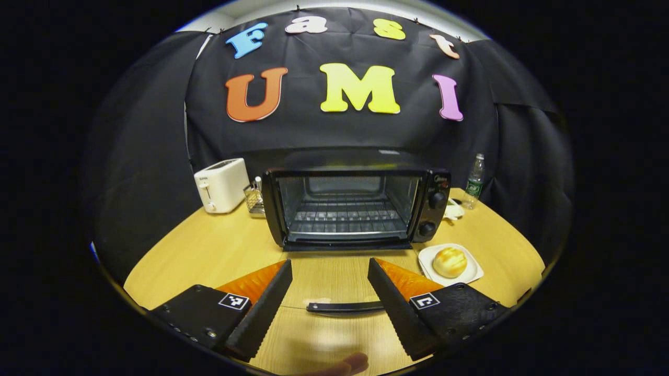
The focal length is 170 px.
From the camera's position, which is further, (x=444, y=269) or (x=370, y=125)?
(x=370, y=125)

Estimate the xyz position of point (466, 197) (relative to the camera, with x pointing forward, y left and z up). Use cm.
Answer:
(41.3, -43.5, -2.2)

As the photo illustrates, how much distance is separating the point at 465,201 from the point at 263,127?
80.8cm

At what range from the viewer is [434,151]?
620 millimetres

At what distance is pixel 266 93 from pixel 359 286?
0.784 metres

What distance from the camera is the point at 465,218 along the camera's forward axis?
1.225ft

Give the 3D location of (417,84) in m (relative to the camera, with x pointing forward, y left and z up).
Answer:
(0.525, -0.382, 0.539)

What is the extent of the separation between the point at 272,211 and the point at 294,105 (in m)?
0.521

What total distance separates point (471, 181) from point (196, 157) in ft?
3.780

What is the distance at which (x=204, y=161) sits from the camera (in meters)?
0.640

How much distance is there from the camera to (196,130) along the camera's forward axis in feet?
1.838

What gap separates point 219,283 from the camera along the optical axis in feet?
0.695

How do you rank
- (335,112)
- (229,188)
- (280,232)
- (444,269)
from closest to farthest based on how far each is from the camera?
(444,269) → (280,232) → (229,188) → (335,112)

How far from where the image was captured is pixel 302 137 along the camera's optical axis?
0.609 m

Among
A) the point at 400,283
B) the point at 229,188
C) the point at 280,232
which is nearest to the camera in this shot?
the point at 400,283

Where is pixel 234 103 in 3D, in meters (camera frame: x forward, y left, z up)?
(0.546, 0.429, 0.441)

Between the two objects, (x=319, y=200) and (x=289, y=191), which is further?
(x=319, y=200)

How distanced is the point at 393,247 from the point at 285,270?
0.240 m

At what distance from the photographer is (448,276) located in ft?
0.662

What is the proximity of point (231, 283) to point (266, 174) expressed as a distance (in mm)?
194

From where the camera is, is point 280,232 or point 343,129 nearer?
point 280,232

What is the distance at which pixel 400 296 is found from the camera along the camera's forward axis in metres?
0.075

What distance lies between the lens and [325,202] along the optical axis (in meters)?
0.451
